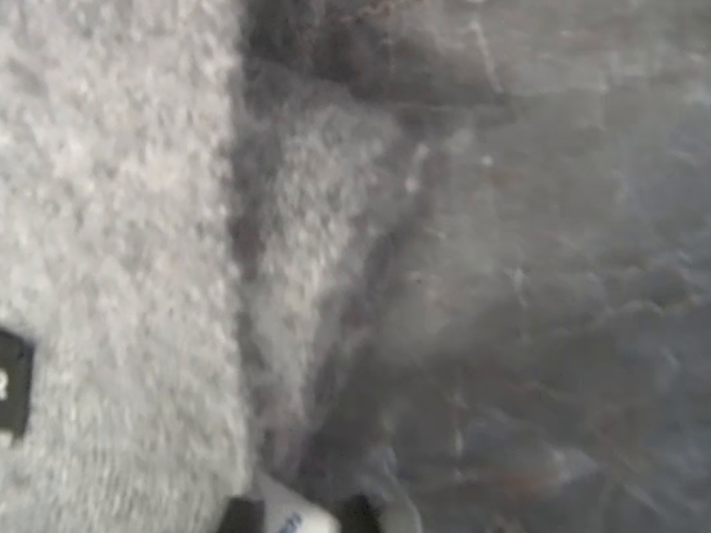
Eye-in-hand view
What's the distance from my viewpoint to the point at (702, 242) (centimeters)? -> approx. 9.7 centimetres
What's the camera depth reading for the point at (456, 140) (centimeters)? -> approx. 10.3 centimetres
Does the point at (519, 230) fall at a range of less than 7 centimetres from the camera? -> no
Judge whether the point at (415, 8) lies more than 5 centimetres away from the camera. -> yes
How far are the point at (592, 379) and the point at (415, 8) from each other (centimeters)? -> approx. 6.8 centimetres
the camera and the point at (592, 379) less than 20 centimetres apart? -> yes
